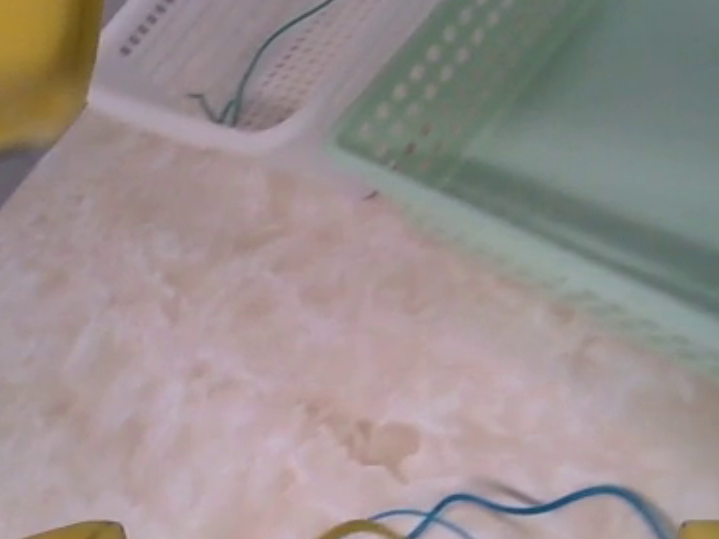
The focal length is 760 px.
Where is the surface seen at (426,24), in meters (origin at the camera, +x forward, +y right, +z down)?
(0.405, 0.036, -0.131)

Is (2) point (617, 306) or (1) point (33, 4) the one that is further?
(2) point (617, 306)

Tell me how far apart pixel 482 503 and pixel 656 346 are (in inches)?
4.07

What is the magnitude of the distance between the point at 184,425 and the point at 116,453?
2.00 inches

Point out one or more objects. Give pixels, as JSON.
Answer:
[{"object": "blue cables", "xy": [553, 501]}]

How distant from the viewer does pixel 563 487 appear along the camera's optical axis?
1.056 ft

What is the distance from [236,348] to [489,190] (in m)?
0.179

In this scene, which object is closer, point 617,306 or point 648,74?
point 617,306

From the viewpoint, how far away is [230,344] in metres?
0.471

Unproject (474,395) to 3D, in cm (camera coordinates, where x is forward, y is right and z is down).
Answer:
(36.8, 5.6, 6.1)

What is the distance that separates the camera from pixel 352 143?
404mm

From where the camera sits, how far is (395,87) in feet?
1.341

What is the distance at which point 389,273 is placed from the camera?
0.438 m

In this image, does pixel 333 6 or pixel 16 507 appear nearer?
pixel 16 507

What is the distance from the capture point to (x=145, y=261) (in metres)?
0.564

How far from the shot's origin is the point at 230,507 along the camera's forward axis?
0.404 m

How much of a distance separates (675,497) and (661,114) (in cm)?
20.5

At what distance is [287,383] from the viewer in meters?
0.431
